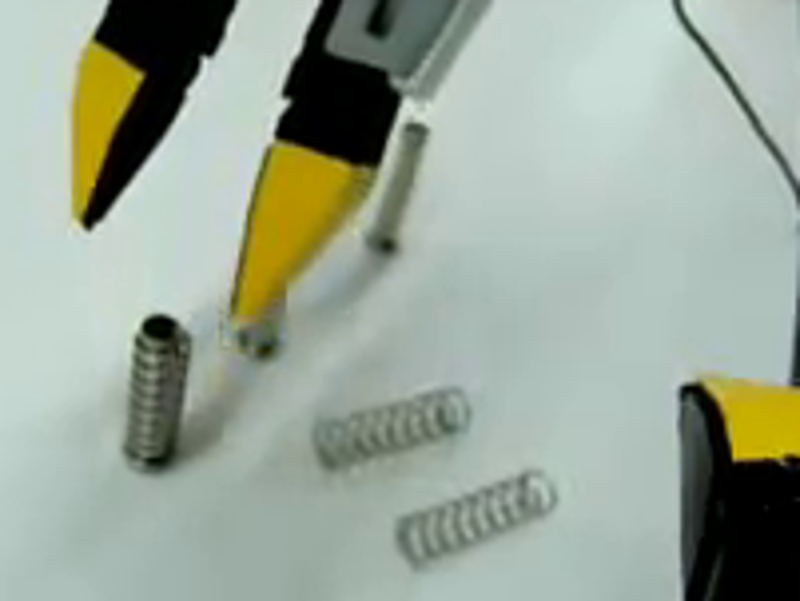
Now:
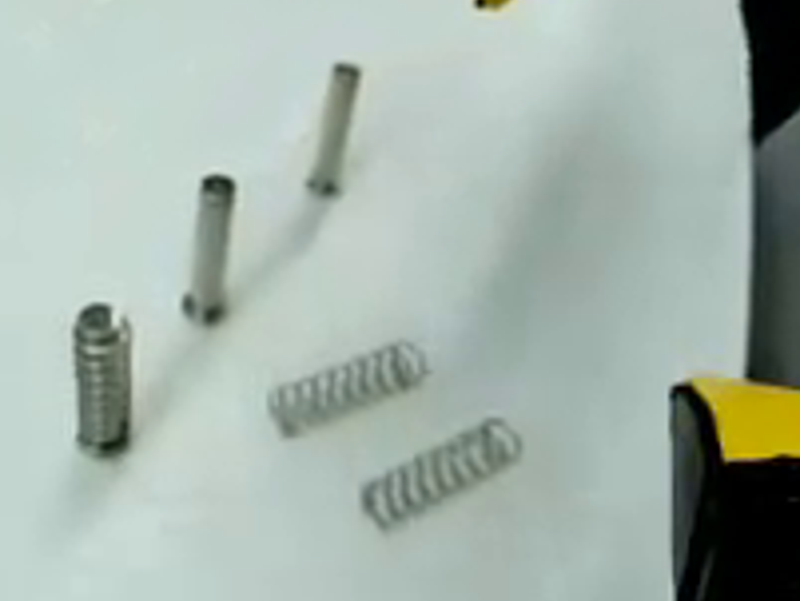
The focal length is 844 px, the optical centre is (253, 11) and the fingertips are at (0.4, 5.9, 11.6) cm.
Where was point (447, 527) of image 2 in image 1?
[479, 569]
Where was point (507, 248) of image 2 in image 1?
[558, 310]
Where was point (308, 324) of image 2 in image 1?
[358, 366]
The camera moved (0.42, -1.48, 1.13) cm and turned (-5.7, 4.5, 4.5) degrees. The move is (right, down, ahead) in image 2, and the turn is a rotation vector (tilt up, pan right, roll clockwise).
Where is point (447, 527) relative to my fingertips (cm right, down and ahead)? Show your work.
In image 1: (479, 569)
Lens distortion: too large to triangulate
Depth by eye: about 21.3 cm
Right of the camera: about 5.8 cm
Down from the camera: about 15.4 cm
Offset = (right, down, depth) - fingertips = (5.8, 15.4, 21.3) - (0.4, 5.9, 11.6) = (5.4, 9.5, 9.7) cm
Would closing now pinch that exact spot? no
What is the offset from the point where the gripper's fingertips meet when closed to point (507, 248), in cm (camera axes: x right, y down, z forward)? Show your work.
In image 1: (558, 310)
Lens distortion: too large to triangulate
Depth by eye: about 32.6 cm
Right of the camera: about 10.4 cm
Down from the camera: about 9.7 cm
Offset = (right, down, depth) - fingertips = (10.4, 9.7, 32.6) - (0.4, 5.9, 11.6) = (10.0, 3.8, 21.0) cm
Would closing now pinch that exact spot? no
